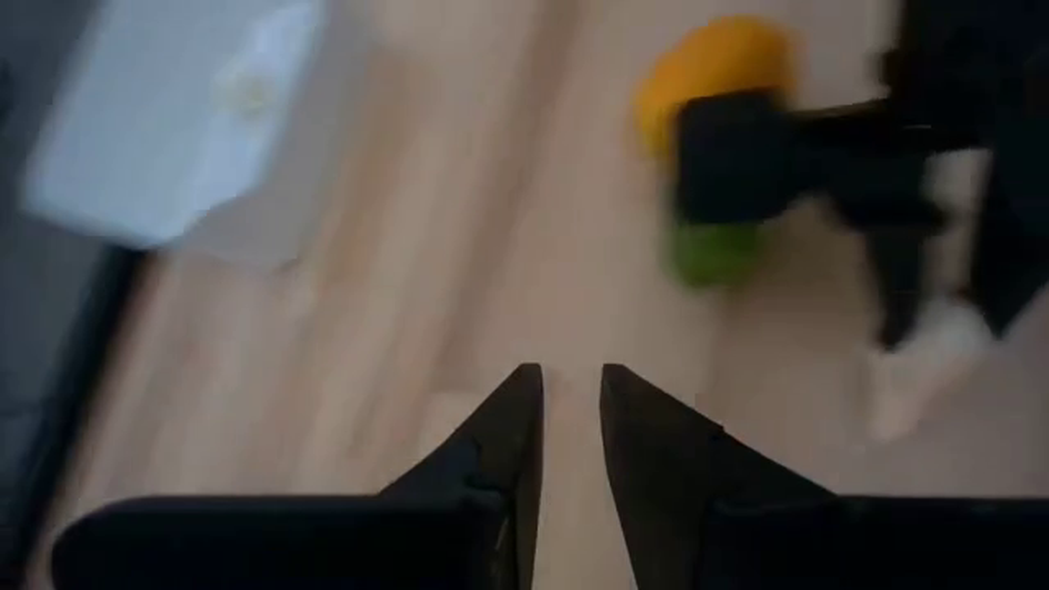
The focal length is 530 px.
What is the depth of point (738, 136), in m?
0.17
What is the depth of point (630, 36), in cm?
29.9
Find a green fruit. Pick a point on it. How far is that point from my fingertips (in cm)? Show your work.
Where the fingertips would meet: at (577, 392), depth ≈ 11.0 cm
Green fruit: at (715, 251), depth ≈ 22.5 cm
Ahead = object depth - fingertip depth = 22.5 - 11.0 = 11.5 cm
Right of the fingertips ≈ 6.9 cm
Down from the fingertips ≈ -4.0 cm
Distance = √(ahead² + right² + down²) = √(11.5² + 6.9² + (-4.0)²) = 14.0 cm
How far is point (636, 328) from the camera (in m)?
0.26
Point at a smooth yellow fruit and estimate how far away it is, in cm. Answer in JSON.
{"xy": [733, 58], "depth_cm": 22.3}
